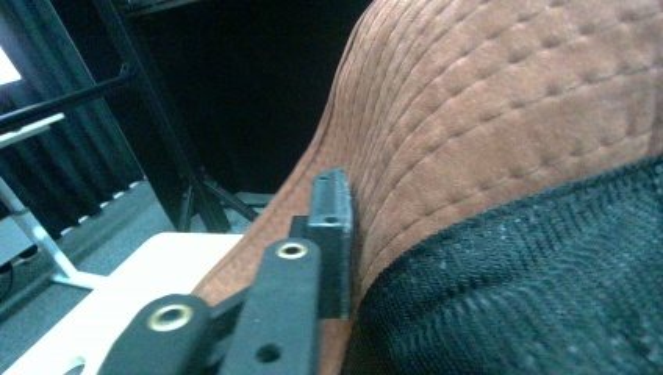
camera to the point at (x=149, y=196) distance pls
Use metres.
2.300 m.
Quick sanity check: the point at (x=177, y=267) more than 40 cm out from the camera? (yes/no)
Yes.
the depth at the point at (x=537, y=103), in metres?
The camera is 0.063 m from the point at (x=537, y=103).
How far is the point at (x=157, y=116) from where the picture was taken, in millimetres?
It's roughly 1267 mm from the lens.
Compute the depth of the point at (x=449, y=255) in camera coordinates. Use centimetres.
Roughly 6.5 cm from the viewpoint.
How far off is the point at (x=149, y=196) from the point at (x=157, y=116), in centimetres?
Roughly 123.1 cm.
